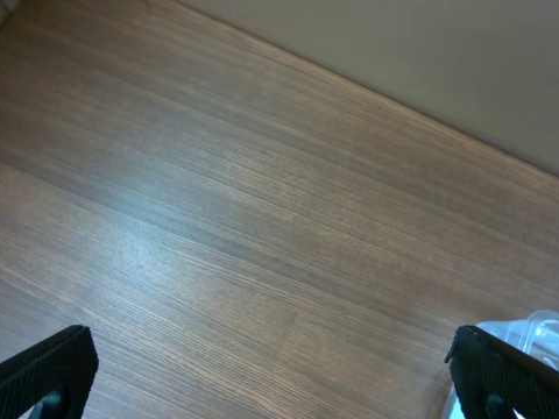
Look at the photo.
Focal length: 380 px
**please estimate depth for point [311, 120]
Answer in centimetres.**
Point [311, 120] sits about 45.5 cm away.

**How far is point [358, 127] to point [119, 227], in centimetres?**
~29.7 cm

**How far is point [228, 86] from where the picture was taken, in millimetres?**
The depth is 459 mm.

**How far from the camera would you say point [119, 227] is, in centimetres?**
It's roughly 40.7 cm from the lens.

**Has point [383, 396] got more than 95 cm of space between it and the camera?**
No.

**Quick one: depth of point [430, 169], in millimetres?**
448 mm from the camera.

